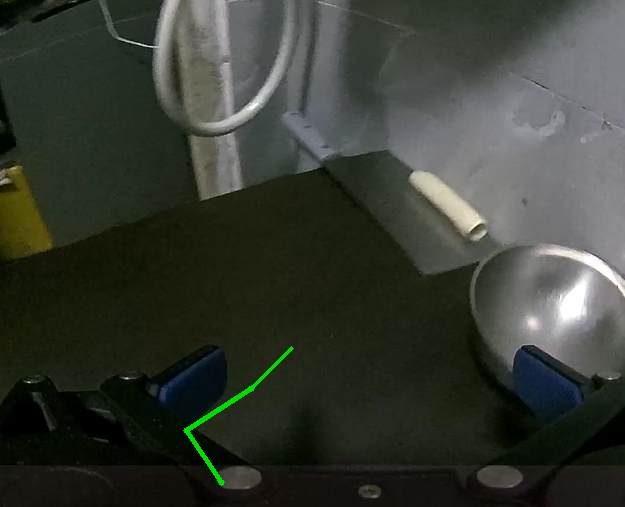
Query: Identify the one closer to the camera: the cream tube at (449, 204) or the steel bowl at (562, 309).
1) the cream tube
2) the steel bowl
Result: 2
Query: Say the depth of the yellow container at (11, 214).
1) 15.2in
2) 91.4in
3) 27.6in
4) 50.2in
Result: 4
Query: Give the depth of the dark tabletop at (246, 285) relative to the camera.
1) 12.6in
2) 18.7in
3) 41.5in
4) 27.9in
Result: 1
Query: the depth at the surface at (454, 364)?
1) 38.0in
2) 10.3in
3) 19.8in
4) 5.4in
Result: 2
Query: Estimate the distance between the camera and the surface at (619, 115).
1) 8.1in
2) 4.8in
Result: 1
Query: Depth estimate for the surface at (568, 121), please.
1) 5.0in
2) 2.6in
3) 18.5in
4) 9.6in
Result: 4
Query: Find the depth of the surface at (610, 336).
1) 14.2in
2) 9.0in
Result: 2
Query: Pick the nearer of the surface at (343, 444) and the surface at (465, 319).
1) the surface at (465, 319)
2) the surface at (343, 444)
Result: 2
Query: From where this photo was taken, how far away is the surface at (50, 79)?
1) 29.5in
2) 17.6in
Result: 1
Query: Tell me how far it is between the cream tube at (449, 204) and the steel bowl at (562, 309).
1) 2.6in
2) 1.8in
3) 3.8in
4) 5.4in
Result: 4
